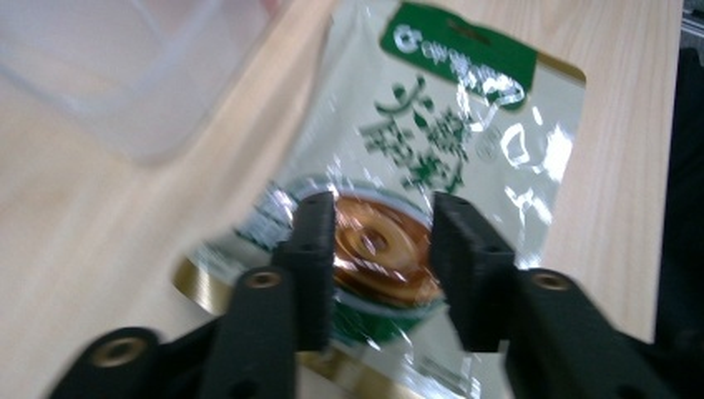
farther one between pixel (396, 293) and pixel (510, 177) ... pixel (510, 177)
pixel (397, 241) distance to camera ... 13.1 cm
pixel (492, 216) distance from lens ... 14.4 cm
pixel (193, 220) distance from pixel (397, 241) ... 8.4 cm
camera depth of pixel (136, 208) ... 14.8 cm
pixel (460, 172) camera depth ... 15.0 cm
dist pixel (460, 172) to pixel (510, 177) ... 2.3 cm
